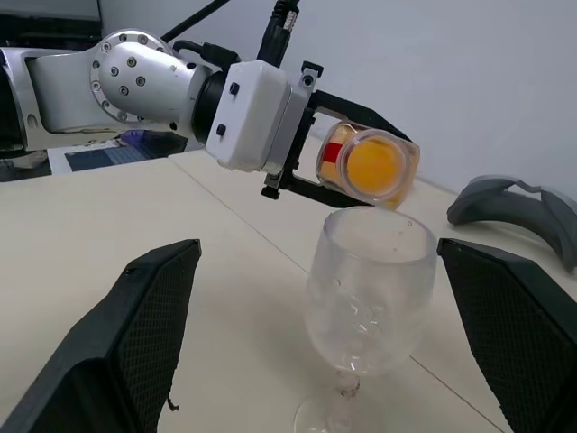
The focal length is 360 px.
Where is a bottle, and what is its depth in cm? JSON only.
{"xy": [370, 164], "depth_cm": 18.7}
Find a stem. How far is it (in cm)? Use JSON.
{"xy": [339, 419], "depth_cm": 26.2}
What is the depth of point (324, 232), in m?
0.188
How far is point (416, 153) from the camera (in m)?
0.190
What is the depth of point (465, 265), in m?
0.089
